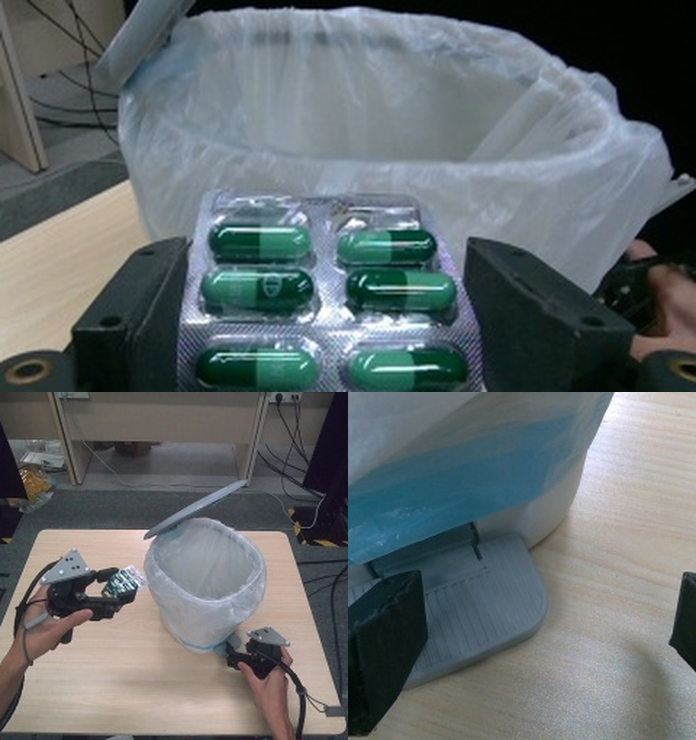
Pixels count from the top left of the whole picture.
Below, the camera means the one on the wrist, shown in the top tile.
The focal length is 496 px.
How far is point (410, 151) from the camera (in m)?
0.335
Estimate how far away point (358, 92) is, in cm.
33.0
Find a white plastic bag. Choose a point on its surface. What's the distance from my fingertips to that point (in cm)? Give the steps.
Where the fingertips would meet: at (328, 270), depth ≈ 11.4 cm
White plastic bag: at (397, 112), depth ≈ 33.0 cm
Forward = object depth − fingertip depth = 33.0 − 11.4 = 21.6 cm
Right of the fingertips ≈ 6.4 cm
Down from the fingertips ≈ -9.1 cm
Distance = √(forward² + right² + down²) = √(21.6² + 6.4² + (-9.1)²) = 24.3 cm
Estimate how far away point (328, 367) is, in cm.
8.8
